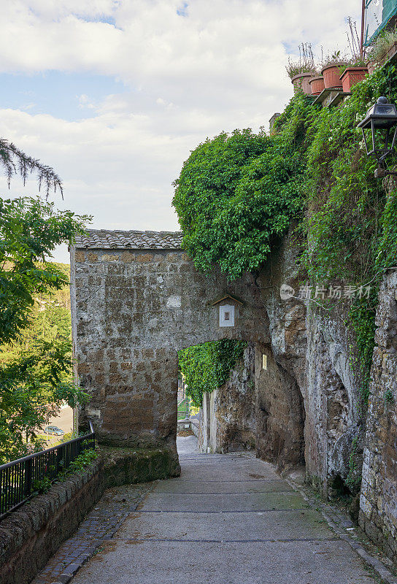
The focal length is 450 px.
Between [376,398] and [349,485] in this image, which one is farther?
[349,485]

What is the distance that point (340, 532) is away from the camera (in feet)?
17.5

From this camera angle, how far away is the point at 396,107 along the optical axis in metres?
4.68

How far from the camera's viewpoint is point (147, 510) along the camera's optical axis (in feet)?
21.9

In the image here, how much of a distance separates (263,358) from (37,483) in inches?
295

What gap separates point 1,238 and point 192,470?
24.3ft

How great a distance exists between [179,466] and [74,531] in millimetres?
4058

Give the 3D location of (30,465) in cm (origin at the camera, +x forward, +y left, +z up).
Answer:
(451, 169, -174)

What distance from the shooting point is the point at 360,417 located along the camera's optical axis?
19.5 feet

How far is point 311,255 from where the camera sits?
22.7 feet

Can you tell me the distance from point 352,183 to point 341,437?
347 cm

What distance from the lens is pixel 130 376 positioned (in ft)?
29.5

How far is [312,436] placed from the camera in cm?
771

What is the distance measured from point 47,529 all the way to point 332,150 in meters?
6.09

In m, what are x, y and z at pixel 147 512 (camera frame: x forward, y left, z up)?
(6.58, 0.74, -3.22)

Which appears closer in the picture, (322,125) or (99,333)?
(322,125)

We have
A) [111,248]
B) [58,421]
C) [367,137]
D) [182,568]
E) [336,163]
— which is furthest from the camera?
[58,421]

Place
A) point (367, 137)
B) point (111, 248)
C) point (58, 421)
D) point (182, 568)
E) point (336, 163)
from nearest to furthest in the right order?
1. point (182, 568)
2. point (367, 137)
3. point (336, 163)
4. point (111, 248)
5. point (58, 421)

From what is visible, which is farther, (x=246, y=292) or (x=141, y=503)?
(x=246, y=292)

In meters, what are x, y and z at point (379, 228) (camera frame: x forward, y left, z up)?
(5.21, -2.09, 0.73)

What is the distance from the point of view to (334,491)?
6.66 m

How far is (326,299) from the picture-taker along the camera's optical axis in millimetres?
6547

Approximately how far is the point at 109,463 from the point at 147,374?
6.00 ft
